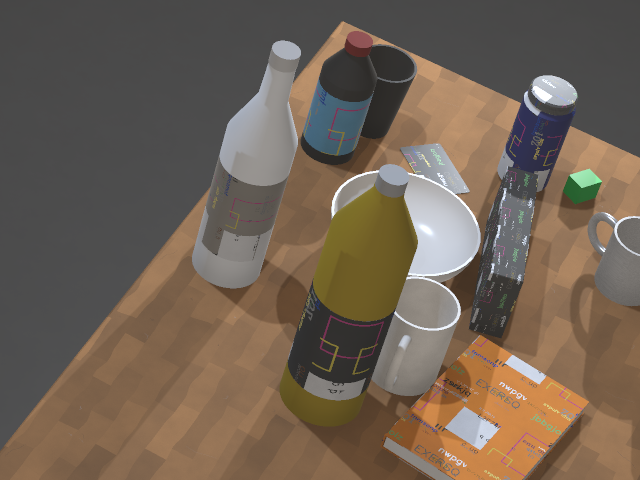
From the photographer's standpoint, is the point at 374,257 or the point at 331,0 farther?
the point at 331,0

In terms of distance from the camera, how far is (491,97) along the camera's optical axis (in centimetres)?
304.1

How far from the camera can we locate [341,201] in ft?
9.13

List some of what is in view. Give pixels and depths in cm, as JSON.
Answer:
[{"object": "bottle", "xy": [351, 303], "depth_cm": 245.5}, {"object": "mug", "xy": [618, 259], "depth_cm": 278.5}]

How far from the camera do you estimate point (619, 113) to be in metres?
4.66

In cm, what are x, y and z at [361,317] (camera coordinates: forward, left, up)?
(246.6, -4.1, -7.6)

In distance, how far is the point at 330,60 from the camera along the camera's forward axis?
9.246 feet

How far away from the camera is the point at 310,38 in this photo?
4612mm

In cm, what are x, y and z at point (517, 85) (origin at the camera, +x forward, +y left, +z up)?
(465.2, -36.7, 28.7)

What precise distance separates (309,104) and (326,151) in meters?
0.10

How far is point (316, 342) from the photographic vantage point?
250.4cm

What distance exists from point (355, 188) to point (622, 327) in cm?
33.5

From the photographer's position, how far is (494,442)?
258.4 cm

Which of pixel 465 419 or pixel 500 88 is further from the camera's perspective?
pixel 500 88

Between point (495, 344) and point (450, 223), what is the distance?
0.18 m

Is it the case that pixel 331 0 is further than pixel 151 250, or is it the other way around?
pixel 331 0

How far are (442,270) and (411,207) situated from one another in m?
0.10

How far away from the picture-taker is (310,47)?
15.066 feet
